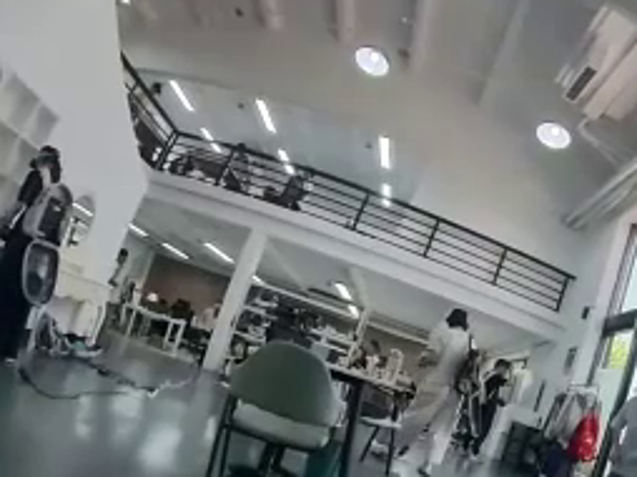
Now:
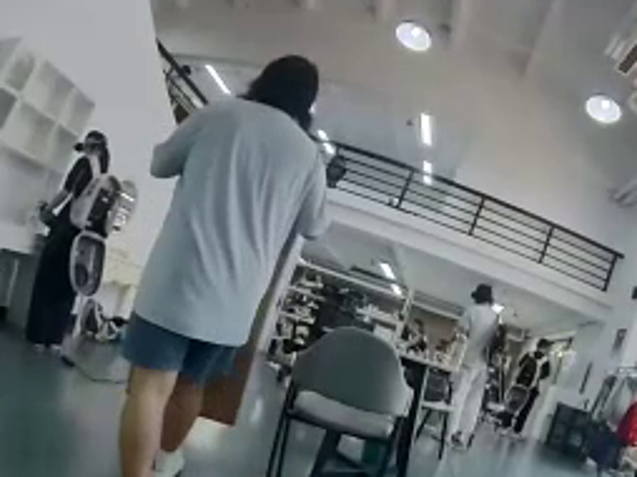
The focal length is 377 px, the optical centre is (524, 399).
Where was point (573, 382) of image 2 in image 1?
[527, 401]
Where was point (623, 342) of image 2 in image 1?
[574, 360]
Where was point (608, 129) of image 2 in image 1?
[558, 154]
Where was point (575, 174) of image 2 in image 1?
[527, 198]
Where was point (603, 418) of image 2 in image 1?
[554, 434]
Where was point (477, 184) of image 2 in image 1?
[433, 207]
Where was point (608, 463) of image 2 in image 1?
out of view
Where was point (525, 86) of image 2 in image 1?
[481, 112]
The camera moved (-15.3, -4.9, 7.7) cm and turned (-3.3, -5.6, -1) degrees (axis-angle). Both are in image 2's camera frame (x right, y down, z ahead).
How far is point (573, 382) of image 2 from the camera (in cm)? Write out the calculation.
Same point in image 1: (527, 401)
Lens distortion: small
Without the rotation = (527, 401) rotated by (3.3, 5.6, 1) degrees = (564, 380)
Shift in x = 564 - 573 = -9 px, too small to triangulate
Estimated depth ≈ 683.5 cm
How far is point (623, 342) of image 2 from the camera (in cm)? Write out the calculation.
Same point in image 1: (574, 360)
Lens distortion: small
Without the rotation = (574, 360) rotated by (3.3, 5.6, 1) degrees = (614, 338)
Shift in x = 614 - 623 = -9 px, too small to triangulate
Estimated depth ≈ 566.1 cm
